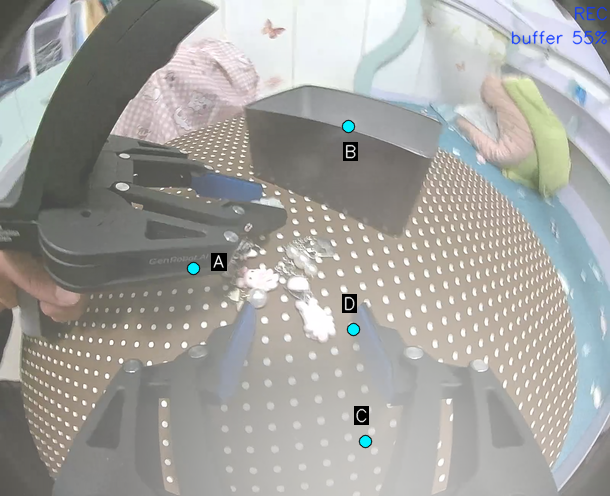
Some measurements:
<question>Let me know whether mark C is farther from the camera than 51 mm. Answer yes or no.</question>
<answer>Yes</answer>
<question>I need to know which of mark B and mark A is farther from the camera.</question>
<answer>As for mark B and mark A, the farther away is mark B.</answer>
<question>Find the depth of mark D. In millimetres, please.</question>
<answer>From the viewpoint of this photo, mark D is 124 mm away.</answer>
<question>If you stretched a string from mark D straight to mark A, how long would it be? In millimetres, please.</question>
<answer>A string stretched from mark D to mark A would measure 89 mm.</answer>
